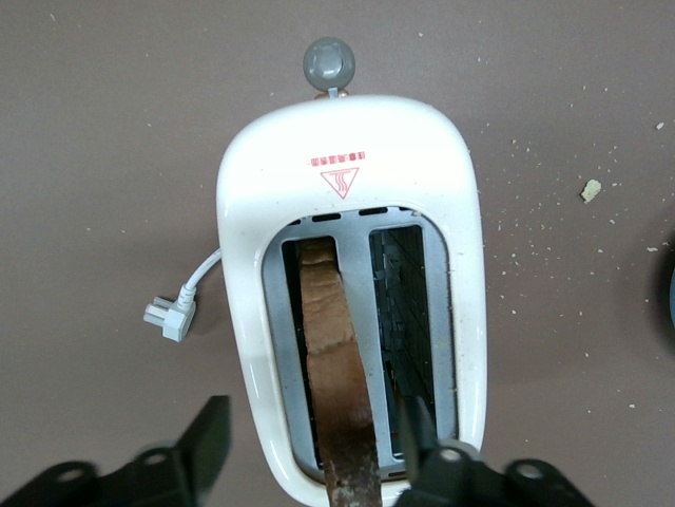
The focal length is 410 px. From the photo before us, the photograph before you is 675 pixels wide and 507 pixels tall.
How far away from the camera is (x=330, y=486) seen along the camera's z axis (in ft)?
0.439

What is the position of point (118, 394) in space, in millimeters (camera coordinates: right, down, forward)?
(-209, 128, 381)

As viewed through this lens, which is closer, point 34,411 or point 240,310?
point 240,310

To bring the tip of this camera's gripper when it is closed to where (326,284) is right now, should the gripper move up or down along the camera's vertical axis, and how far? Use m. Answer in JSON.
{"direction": "up", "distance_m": 0.050}

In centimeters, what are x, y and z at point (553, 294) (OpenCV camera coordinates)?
(19.5, 3.3, 37.4)

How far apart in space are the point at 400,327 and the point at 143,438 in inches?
12.44

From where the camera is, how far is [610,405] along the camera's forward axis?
0.405m

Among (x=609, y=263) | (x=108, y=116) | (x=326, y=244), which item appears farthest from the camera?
(x=609, y=263)

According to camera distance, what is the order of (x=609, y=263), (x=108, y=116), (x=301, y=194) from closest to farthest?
(x=301, y=194)
(x=108, y=116)
(x=609, y=263)

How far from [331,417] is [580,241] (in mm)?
324

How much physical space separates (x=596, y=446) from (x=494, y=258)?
23.7 centimetres

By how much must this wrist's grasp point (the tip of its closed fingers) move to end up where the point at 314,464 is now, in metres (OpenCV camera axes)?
(-0.004, 0.049, 0.056)

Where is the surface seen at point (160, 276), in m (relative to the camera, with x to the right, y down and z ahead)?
(-0.157, 0.016, 0.355)

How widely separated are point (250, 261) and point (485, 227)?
239 millimetres

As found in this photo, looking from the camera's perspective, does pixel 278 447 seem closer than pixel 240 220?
No

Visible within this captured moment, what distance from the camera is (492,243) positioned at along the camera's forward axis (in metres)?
0.360

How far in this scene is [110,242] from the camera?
0.346 metres

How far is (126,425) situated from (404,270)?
335 mm

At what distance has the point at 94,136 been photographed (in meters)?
0.325

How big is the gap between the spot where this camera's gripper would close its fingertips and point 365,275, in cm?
6.8

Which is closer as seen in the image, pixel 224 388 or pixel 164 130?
pixel 164 130

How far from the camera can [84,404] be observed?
38.2cm

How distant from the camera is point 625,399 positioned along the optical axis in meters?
0.404

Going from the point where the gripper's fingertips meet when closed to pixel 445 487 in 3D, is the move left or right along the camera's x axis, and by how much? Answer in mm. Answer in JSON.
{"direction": "right", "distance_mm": 35}

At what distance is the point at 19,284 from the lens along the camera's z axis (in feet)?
1.155

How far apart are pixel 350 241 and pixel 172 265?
0.219m

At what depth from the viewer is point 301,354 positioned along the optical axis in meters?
0.210
